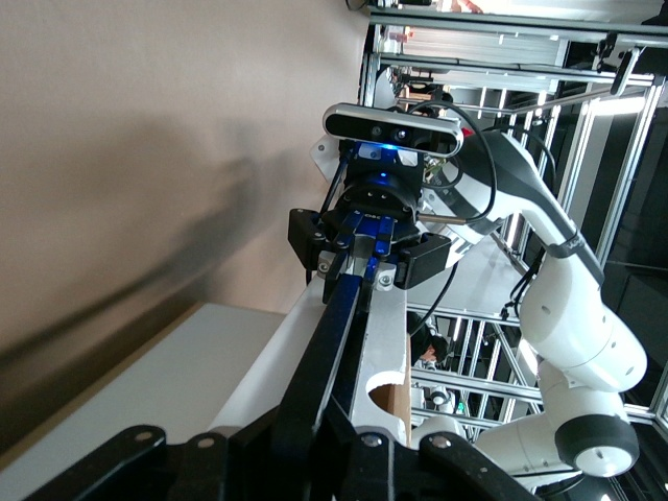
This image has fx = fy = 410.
The camera sees the spot at pixel (111, 432) at a depth of 8.8 in.
From the lens, the spot at pixel (165, 168) is about 11.9 in away.
The spot at pixel (455, 479) has a depth from the camera of 3.8 in.
The depth of the spot at pixel (497, 456) is 25.6 in.
